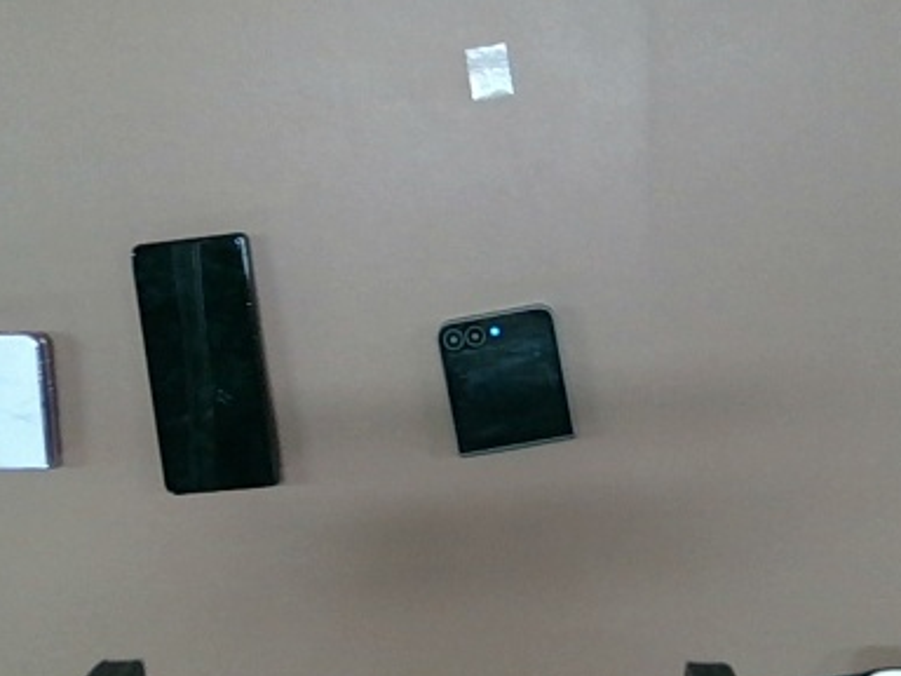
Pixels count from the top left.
Tell me if the black flip phone at (198, 301) is wider than 50 mm.
yes
Guess the length of the black flip phone at (198, 301). Give it in millimeters.
156 mm
What's the z-distance of the black flip phone at (198, 301) from the camera? Give it in millimeters.
554 mm
